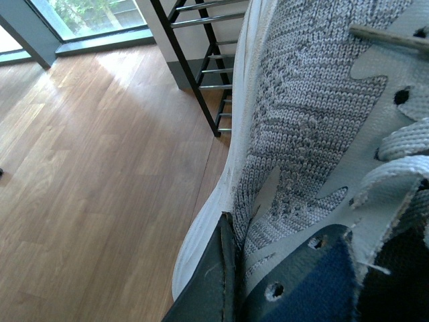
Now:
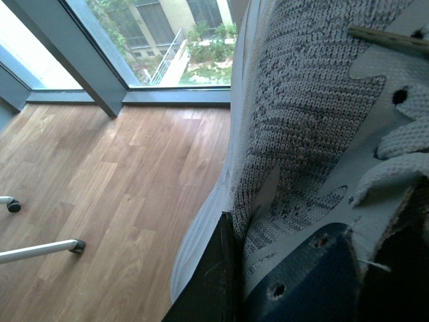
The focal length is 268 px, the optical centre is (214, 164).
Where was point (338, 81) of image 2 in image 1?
moved
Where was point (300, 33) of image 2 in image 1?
moved
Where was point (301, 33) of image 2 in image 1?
moved
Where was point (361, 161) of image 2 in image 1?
on the gripper
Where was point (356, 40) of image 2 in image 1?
on the gripper
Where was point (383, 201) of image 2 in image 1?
on the gripper
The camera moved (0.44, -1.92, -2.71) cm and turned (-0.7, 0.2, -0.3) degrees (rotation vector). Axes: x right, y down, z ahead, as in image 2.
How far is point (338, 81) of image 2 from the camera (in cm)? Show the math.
Same point in image 1: it moved, so can't triangulate
Estimated depth ≈ 7.5 cm
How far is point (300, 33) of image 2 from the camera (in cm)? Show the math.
Same point in image 1: it moved, so can't triangulate
Estimated depth ≈ 8.4 cm
